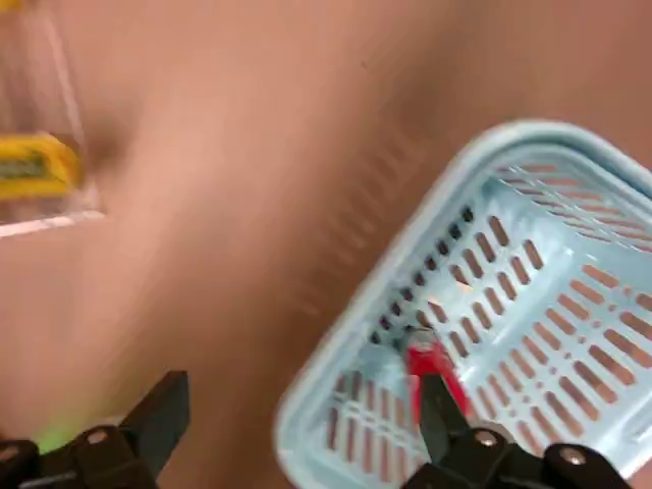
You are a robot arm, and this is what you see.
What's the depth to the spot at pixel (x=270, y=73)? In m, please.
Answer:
The camera is 0.402 metres from the spot at pixel (x=270, y=73).
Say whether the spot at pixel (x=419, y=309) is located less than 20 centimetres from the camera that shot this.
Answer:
No
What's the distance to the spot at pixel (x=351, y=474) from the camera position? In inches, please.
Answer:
Looks like 13.0 inches.
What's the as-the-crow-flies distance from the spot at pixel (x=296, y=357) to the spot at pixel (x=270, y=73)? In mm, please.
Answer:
~322 millimetres
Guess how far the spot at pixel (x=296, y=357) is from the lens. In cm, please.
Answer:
It's roughly 48.3 centimetres from the lens.
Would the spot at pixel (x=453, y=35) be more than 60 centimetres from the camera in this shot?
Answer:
No
